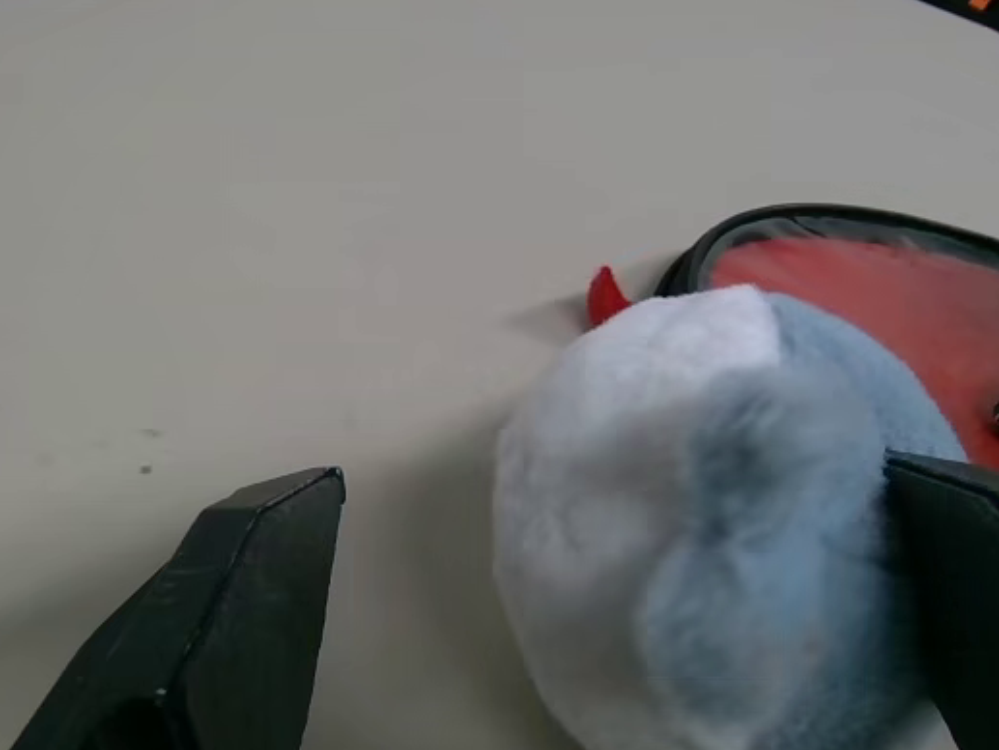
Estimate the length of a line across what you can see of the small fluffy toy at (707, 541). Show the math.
Real span ≈ 4.8 cm
Opposite edges: (496, 514), (902, 566)
Span in the image = sqrt((902 - 496)^2 + (566 - 514)^2) = 409 px
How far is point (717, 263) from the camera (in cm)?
21.1
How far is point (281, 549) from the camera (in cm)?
8.0
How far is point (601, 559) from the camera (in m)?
0.08
